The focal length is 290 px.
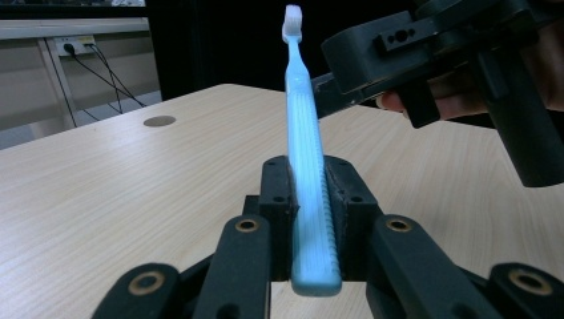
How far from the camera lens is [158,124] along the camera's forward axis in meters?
0.444

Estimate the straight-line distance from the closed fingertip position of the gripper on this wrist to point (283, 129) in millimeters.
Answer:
314

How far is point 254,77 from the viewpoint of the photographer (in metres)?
1.256

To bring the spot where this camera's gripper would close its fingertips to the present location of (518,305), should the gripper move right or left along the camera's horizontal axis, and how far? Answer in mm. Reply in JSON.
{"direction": "right", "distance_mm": 31}

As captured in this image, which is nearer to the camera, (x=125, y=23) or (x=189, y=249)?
(x=189, y=249)

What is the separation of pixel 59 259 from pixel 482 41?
29.4 cm

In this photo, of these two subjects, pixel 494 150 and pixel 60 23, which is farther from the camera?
pixel 60 23

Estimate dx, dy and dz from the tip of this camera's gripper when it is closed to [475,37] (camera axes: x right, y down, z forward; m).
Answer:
(0.076, -0.061, 0.013)

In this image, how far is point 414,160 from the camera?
344 mm

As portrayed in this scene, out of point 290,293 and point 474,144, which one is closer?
point 290,293

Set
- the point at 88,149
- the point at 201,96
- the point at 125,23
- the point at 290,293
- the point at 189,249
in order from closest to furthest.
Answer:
the point at 290,293 → the point at 189,249 → the point at 88,149 → the point at 201,96 → the point at 125,23

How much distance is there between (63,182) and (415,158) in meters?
0.392

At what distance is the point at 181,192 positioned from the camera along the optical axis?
284 millimetres

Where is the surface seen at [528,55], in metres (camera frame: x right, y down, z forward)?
(0.144, -0.061, 0.168)

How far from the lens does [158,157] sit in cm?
34.7

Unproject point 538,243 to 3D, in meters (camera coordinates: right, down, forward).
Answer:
(0.201, 0.066, 0.225)

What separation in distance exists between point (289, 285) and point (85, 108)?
5.496 ft

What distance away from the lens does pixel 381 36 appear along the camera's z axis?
11.1cm

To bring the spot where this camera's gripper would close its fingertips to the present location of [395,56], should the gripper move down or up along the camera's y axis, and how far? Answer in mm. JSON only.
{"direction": "up", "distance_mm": 49}

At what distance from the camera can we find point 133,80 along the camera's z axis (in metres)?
1.613

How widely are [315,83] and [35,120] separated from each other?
5.371 feet

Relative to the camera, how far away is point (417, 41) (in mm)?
116

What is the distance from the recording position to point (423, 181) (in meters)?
0.303

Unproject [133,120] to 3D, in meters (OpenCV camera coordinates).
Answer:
(-0.237, -0.063, 0.459)

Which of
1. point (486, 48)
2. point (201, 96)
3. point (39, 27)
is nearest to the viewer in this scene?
point (486, 48)

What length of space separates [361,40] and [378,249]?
3.29 inches

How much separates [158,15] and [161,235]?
128.5 cm
